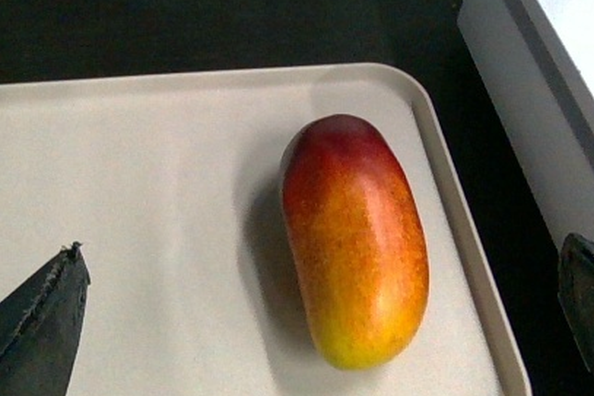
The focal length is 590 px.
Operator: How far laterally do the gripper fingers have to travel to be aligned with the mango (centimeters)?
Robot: 3 centimeters right
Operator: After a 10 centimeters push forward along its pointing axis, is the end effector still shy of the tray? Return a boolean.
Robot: true
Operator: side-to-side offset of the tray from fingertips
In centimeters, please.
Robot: 11 centimeters left
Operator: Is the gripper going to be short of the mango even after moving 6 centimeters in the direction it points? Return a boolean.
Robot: true
